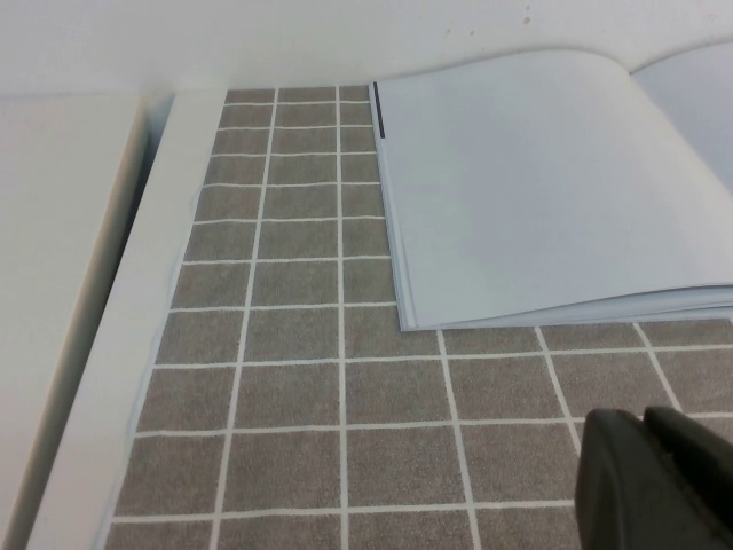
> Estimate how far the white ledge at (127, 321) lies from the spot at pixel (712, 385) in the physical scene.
roughly 28.3cm
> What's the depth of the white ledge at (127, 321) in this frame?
roughly 35.7cm
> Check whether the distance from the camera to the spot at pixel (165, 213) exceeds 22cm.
yes
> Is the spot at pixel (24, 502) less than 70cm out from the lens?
yes
